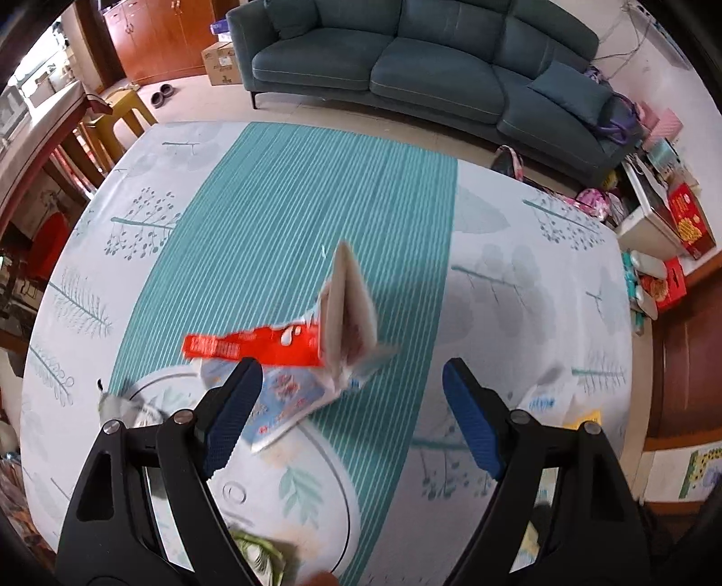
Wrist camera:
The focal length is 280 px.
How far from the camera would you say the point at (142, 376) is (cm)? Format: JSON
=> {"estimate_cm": 15.4}
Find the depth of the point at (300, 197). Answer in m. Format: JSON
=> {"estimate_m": 0.221}
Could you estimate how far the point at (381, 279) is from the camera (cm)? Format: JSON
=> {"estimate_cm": 19.5}
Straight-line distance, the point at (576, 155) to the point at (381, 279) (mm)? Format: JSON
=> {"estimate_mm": 1366}
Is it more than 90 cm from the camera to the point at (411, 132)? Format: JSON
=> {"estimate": true}
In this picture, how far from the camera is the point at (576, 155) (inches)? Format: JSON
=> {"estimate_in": 34.7}
